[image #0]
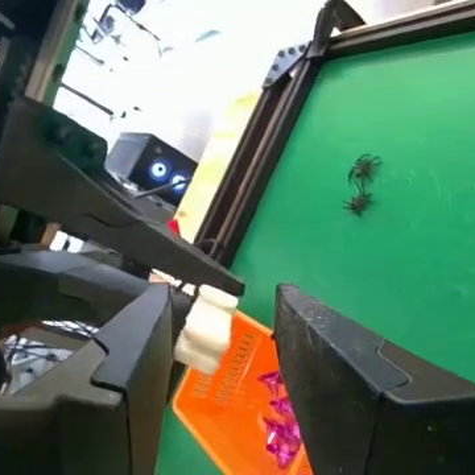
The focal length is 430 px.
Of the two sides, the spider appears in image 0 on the right.
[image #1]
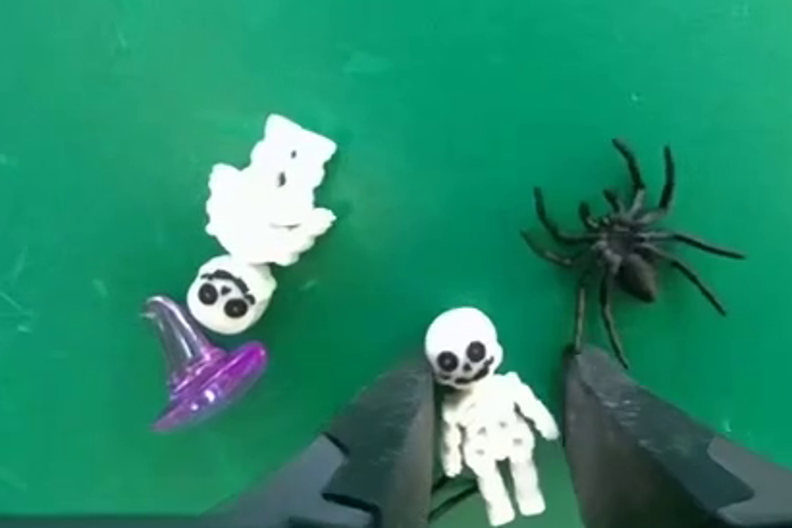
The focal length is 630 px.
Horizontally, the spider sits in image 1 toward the right.
